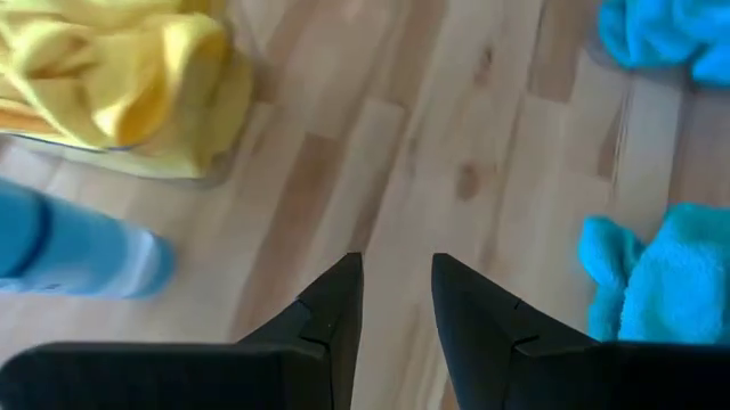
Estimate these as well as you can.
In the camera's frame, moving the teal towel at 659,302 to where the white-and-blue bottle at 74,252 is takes 14 inches to the left, 1 inch up and 0 inches back.
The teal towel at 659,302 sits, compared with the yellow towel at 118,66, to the right in the photo.
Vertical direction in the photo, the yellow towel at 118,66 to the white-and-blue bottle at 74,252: down.
